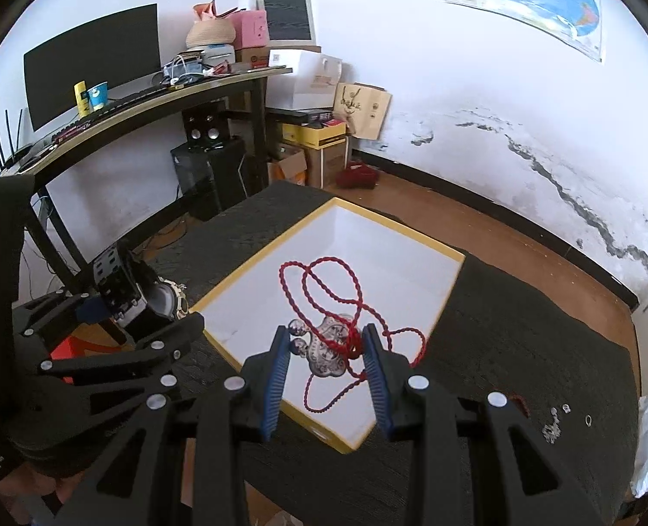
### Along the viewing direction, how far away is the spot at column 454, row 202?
150.7 centimetres

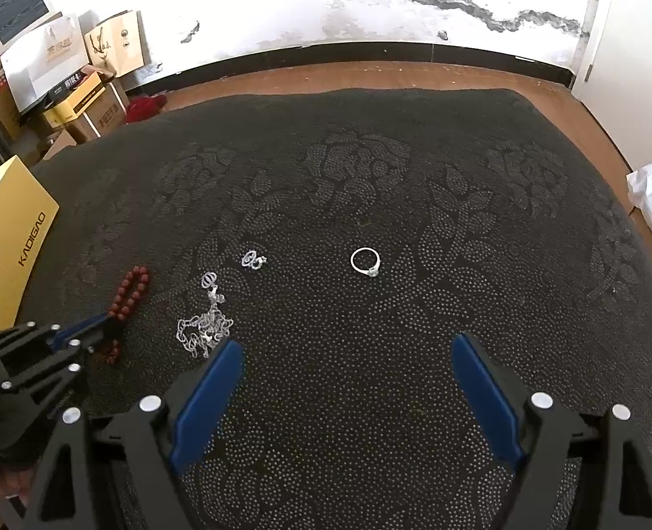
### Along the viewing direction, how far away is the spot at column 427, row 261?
19.8 centimetres

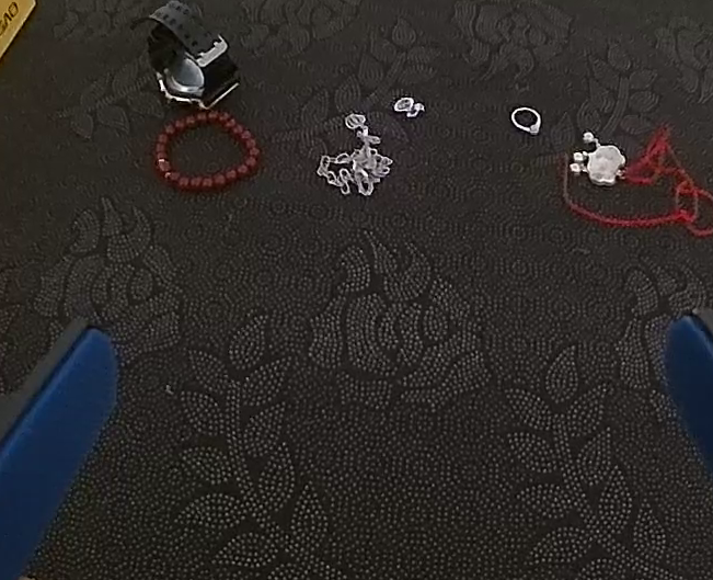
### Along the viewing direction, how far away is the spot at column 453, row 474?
31.7 centimetres

